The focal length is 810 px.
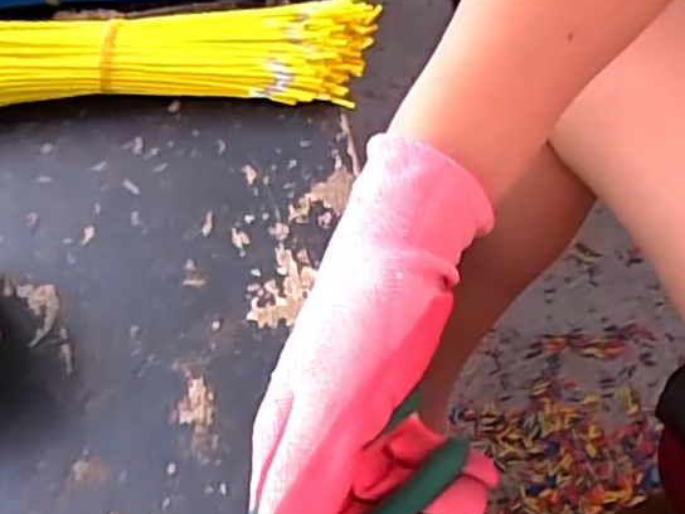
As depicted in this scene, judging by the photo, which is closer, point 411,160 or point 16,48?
point 411,160

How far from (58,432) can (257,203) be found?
0.475 ft

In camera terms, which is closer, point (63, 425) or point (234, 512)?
point (234, 512)

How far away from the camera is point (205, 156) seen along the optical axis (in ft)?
1.50

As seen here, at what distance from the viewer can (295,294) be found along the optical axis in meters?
0.40

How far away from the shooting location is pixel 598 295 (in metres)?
1.01

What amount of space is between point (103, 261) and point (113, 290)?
0.75 inches

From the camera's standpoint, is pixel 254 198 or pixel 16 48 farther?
pixel 16 48

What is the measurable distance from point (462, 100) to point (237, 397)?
0.561 feet

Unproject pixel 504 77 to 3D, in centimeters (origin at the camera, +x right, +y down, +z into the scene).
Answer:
(5.8, -6.3, 28.7)

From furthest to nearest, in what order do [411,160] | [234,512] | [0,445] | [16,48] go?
[16,48], [0,445], [234,512], [411,160]

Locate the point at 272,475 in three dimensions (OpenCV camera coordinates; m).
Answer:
(-0.020, 0.066, 0.246)

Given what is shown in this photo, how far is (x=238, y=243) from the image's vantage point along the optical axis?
1.387 ft

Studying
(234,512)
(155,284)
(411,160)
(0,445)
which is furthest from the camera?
(155,284)

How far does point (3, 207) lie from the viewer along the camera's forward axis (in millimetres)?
456

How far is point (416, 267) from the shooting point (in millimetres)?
262

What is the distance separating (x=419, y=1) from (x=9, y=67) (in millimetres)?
1008

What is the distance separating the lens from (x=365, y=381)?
0.803 feet

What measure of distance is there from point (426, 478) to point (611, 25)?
188 millimetres

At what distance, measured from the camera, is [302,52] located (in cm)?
46.4

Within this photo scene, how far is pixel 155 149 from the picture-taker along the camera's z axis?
1.530ft

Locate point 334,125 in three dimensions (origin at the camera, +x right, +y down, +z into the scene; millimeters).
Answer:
(-3, -71, 456)

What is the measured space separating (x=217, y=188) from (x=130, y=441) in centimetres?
14.1
